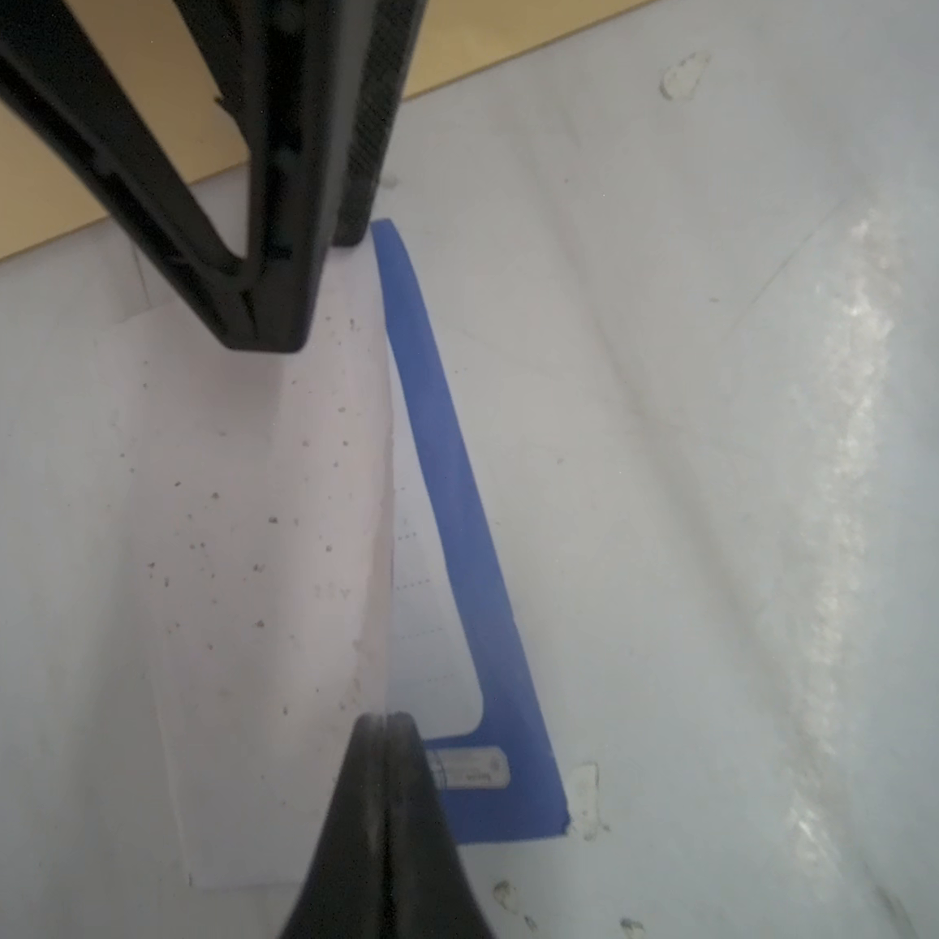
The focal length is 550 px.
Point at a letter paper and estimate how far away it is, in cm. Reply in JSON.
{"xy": [258, 512], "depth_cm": 12.9}
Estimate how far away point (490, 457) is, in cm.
11.7
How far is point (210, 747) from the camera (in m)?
0.127
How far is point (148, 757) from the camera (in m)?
0.132
